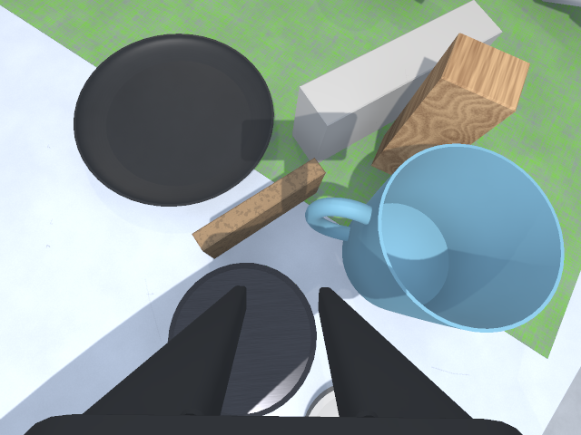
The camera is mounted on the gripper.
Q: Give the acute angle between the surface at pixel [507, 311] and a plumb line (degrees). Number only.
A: 2
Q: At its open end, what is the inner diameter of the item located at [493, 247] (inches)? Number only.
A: 3.4
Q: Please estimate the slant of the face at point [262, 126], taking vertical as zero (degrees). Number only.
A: 67
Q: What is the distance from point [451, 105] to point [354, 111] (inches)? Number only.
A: 2.1
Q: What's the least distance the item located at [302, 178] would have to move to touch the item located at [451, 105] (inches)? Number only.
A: 2.0
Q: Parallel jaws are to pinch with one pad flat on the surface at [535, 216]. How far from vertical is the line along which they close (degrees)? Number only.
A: 88
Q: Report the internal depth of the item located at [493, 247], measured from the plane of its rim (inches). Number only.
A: 3.3
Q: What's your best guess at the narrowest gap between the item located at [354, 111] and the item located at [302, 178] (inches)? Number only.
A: 0.5
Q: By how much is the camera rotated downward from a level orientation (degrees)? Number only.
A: 75
